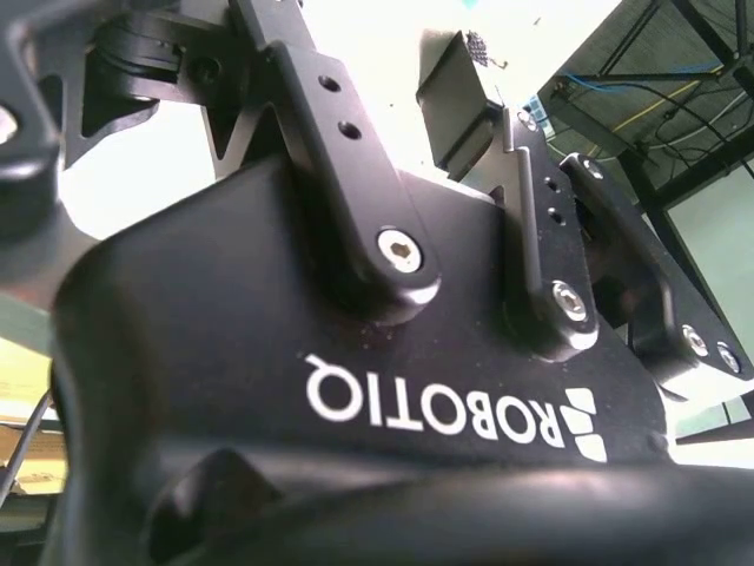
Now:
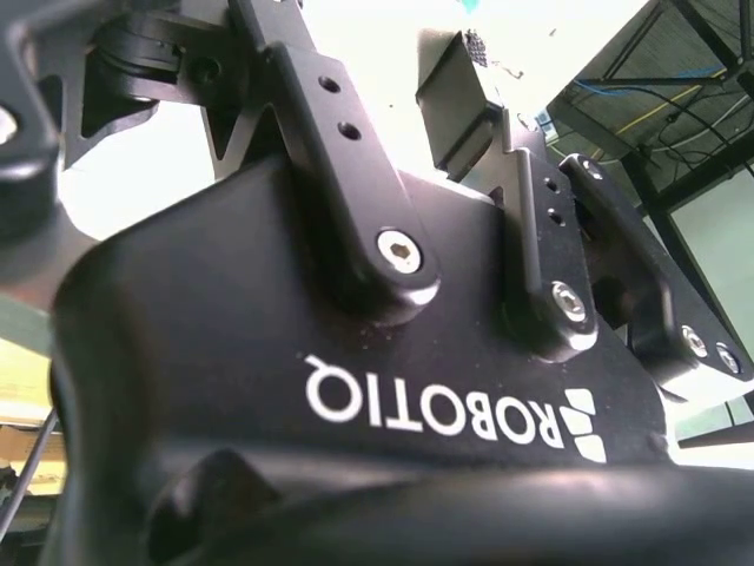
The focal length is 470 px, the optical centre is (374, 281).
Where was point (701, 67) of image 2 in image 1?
[698, 63]
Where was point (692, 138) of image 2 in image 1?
[689, 135]
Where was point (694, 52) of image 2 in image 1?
[691, 48]
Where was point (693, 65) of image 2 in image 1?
[689, 61]
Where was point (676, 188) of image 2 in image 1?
[673, 185]
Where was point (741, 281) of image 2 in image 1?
[739, 278]
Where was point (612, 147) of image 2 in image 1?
[609, 145]
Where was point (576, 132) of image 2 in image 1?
[573, 129]
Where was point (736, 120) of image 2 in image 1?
[734, 117]
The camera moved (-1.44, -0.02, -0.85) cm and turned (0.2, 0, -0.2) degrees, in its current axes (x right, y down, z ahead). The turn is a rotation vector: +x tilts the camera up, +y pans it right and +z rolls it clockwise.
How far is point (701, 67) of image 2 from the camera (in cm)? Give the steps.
Same point in image 1: (698, 63)
Lens distortion: small
Corrected for the turn = (698, 63) rotated by (-0.2, 0, 0.2) degrees = (698, 66)
Shift in x = 698 − 701 = -3 px, too small to triangulate
Estimated depth ≈ 135.5 cm
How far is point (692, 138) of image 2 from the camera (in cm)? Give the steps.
Same point in image 1: (689, 135)
Lens distortion: small
Corrected for the turn = (689, 135) rotated by (-0.2, 0, 0.2) degrees = (689, 138)
Shift in x = 689 − 692 = -3 px, too small to triangulate
Estimated depth ≈ 157.2 cm
